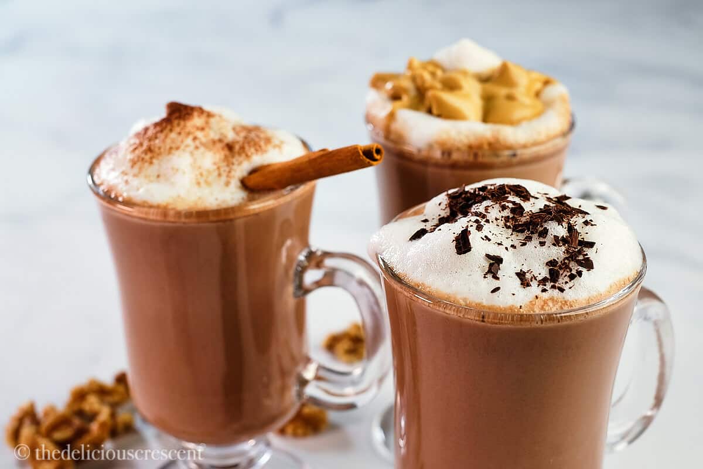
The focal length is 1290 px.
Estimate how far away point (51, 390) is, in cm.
53.6
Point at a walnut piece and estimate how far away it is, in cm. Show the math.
Position in the image: (306, 422)
Edges: (280, 433), (326, 412)
Size in pixels = √((326 - 280)² + (433 - 412)²) = 51 px
Real size ≈ 2.0 cm
Distance = focal length × real size / size in pixels = 1290 × 2.0 / 51 = 50.6 cm
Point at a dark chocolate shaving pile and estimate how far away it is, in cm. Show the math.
Position in the image: (521, 226)
Edges: (446, 205), (593, 261)
Size in pixels = √((593 - 446)² + (261 - 205)²) = 157 px
Real size ≈ 4.6 cm
Distance = focal length × real size / size in pixels = 1290 × 4.6 / 157 = 37.8 cm
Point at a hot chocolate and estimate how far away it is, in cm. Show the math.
Position in the image: (464, 125)
Edges: (372, 138), (570, 109)
Size in pixels = √((570 - 372)² + (138 - 109)²) = 200 px
Real size ≈ 7.5 cm
Distance = focal length × real size / size in pixels = 1290 × 7.5 / 200 = 48.4 cm
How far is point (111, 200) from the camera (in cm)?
43.5
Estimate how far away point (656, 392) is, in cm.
43.1
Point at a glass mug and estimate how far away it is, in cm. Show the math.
Position in the image: (458, 169)
Edges: (376, 179), (565, 155)
Size in pixels = √((565 - 376)² + (179 - 155)²) = 191 px
Real size ≈ 7.0 cm
Distance = focal length × real size / size in pixels = 1290 × 7.0 / 191 = 47.3 cm
